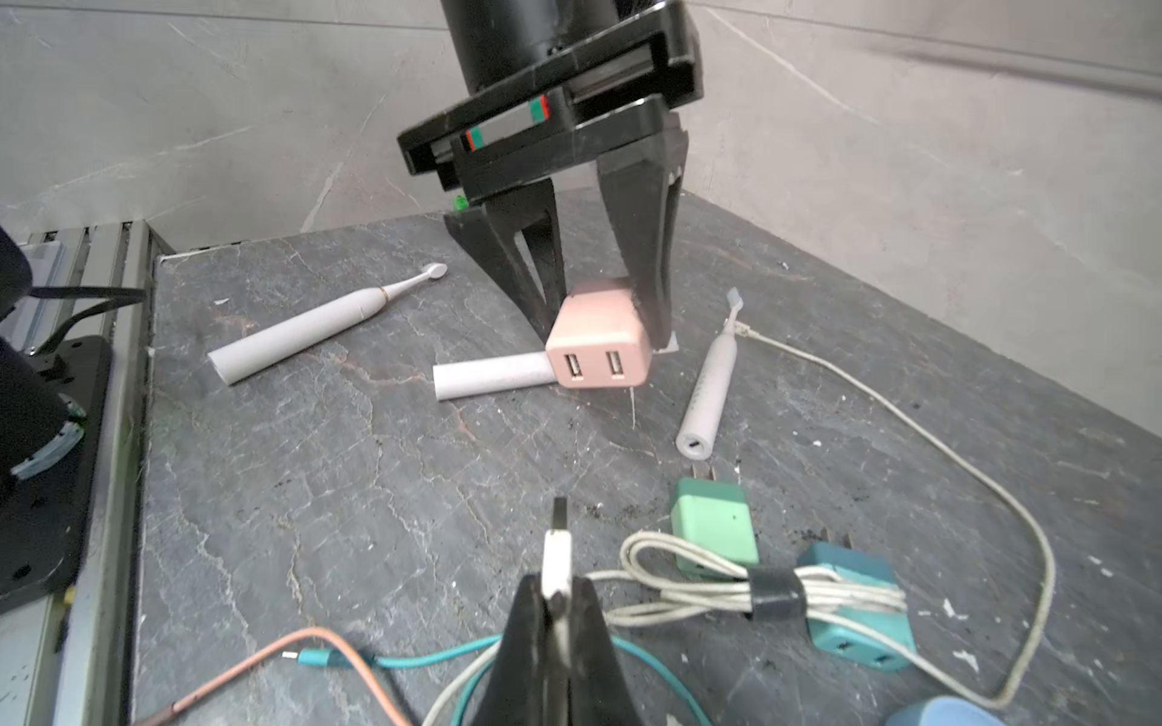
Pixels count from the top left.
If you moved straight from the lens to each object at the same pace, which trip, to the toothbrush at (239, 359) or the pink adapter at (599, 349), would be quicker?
the pink adapter

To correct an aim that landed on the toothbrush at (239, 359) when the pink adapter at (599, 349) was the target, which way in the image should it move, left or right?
right

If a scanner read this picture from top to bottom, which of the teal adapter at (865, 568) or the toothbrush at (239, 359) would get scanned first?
the toothbrush

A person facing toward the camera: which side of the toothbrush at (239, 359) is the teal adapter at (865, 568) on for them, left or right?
left

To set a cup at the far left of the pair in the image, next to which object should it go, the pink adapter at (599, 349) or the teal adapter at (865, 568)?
the pink adapter

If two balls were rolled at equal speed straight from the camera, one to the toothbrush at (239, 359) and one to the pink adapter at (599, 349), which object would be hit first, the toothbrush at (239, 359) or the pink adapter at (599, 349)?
the pink adapter

